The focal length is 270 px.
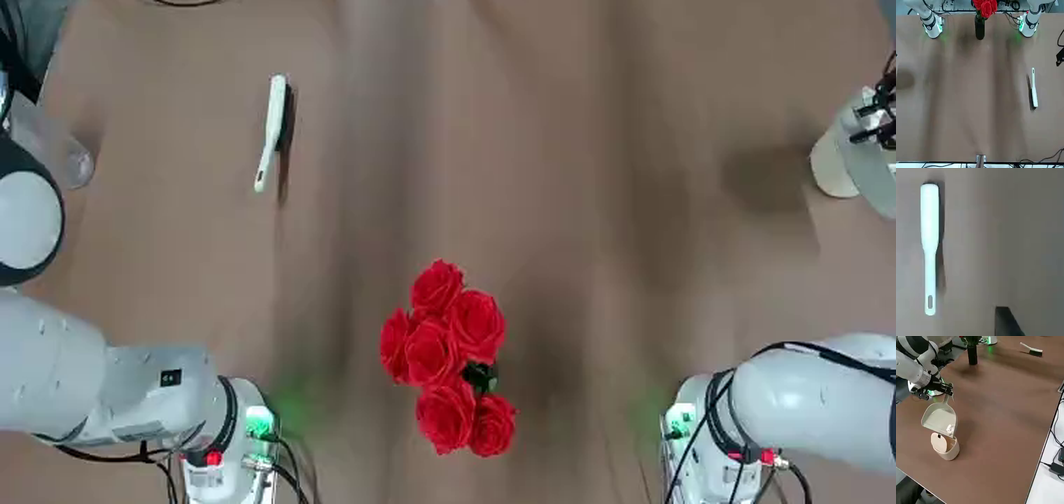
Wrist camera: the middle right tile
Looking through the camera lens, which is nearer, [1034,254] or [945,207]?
[945,207]

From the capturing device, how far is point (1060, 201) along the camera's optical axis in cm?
63.8

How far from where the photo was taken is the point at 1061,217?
645mm

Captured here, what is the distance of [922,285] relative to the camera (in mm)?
631

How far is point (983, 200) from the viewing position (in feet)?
2.005

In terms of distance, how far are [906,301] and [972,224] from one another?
0.243m

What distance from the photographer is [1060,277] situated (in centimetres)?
67.5

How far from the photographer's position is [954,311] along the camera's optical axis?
65.5 cm

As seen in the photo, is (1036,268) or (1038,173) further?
(1036,268)

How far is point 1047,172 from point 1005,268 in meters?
0.239

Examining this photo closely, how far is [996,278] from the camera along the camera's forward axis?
65.3 cm

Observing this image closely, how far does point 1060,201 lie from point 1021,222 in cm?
9.9

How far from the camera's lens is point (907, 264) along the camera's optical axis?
616 mm

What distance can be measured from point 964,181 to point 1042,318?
37.8cm

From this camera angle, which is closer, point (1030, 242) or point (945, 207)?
point (945, 207)

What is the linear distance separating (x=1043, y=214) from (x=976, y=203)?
157 mm

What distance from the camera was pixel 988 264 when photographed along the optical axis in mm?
643

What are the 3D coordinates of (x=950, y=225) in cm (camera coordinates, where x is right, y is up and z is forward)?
(-6.8, 6.1, 61.2)

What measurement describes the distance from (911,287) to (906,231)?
0.136 meters

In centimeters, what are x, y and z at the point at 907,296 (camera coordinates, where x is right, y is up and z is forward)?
(-17.4, -10.6, 63.2)

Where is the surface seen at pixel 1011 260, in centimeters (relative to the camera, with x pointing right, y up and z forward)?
(7.1, -1.8, 64.9)
